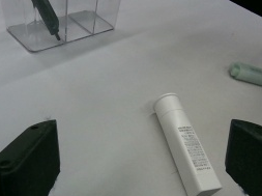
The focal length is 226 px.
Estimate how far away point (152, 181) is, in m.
0.17
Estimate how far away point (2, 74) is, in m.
0.21
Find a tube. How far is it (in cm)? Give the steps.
Location: (187, 145)
Endpoints: (169, 153), (198, 139)
Size in the image = √((198 − 169)² + (153 − 139)²) = 32 px
True size ≈ 2.6 cm
Depth = focal length × true size / size in the image = 226 × 2.6 / 32 = 18.4 cm
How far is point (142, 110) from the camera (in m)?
0.22
